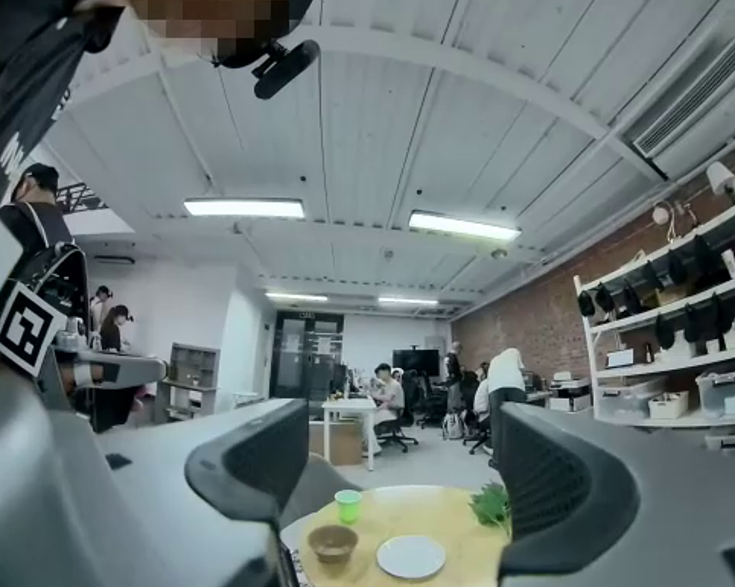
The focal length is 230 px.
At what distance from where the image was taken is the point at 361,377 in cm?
482.3

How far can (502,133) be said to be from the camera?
4.705 ft

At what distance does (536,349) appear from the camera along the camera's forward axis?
3042 mm

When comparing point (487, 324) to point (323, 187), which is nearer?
point (323, 187)

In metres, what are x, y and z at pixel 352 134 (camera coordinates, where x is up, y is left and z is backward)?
(1.297, 0.155, -1.674)

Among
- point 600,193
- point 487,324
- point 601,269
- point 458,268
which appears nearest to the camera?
point 600,193

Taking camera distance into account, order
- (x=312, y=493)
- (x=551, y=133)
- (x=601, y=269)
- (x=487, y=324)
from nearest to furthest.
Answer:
1. (x=312, y=493)
2. (x=551, y=133)
3. (x=601, y=269)
4. (x=487, y=324)

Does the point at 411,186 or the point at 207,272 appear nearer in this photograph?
the point at 411,186

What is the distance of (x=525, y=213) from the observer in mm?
2231

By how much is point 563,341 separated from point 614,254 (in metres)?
1.371

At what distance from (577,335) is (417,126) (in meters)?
3.130

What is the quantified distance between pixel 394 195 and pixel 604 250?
2653 millimetres

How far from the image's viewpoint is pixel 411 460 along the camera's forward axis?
2.587 meters

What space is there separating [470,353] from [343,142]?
509.6 cm

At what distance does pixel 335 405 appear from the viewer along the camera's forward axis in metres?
2.576

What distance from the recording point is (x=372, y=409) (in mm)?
2454

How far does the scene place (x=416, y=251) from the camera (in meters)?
3.458

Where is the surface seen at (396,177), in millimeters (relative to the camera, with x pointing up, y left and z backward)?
(1135, -260, -2082)

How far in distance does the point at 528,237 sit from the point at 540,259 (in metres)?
0.523

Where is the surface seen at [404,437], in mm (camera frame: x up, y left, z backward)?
(-2249, -518, -3226)

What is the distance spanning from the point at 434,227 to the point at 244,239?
2.845m

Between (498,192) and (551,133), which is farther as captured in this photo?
(498,192)

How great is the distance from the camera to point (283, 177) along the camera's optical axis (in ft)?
7.094
